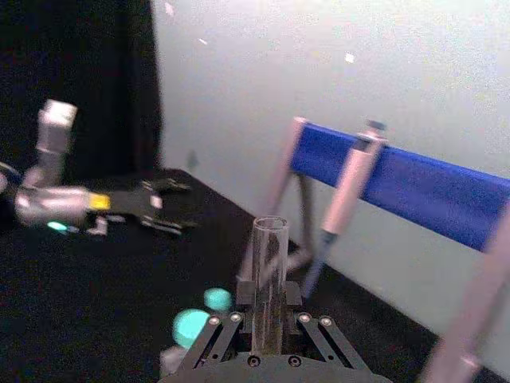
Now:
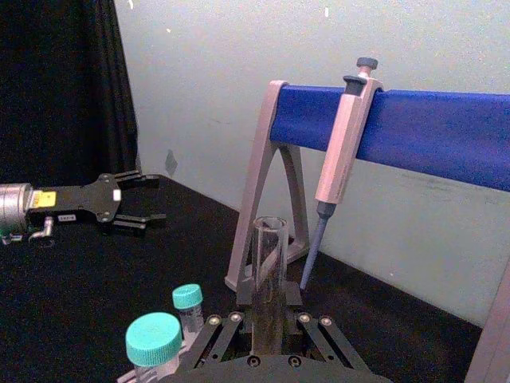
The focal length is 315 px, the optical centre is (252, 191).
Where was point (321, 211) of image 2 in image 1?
[327, 237]
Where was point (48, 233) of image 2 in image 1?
[101, 231]
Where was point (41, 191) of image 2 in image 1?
[94, 193]
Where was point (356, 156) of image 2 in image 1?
[362, 198]
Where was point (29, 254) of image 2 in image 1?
[70, 239]
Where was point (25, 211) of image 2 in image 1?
[84, 212]
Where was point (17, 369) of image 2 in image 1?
[74, 338]
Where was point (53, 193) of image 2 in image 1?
[105, 197]
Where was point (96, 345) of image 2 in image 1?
[134, 326]
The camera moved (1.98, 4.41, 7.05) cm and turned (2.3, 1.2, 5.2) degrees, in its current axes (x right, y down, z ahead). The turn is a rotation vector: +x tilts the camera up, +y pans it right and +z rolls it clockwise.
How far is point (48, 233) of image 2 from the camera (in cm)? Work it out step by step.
Same point in image 1: (101, 231)
Lens distortion: small
With the camera's turn undone = (101, 231) rotated by (-2.3, -1.2, -5.2) degrees = (97, 258)
Disparity in x = 97 - 48 = 49 px
Pixels from centre = 97 - 252 = -155 px
Depth = (focal length × move right - pixels from centre × move ahead) / disparity = (315 × 1.98 - (-155) × 7.05) / 49 = (623.7 - (-1092.75)) / 49 = 1716.45 / 49 = 35.0 cm
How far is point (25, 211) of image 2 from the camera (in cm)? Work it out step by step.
Same point in image 1: (84, 212)
Lens distortion: small
With the camera's turn undone = (84, 212) rotated by (-2.3, -1.2, -5.2) degrees = (78, 241)
Disparity in x = 78 - 25 = 53 px
Pixels from centre = 78 - 252 = -174 px
Depth = (focal length × move right - pixels from centre × move ahead) / disparity = (315 × 1.98 - (-174) × 7.05) / 53 = (623.7 - (-1226.7)) / 53 = 1850.4 / 53 = 34.9 cm
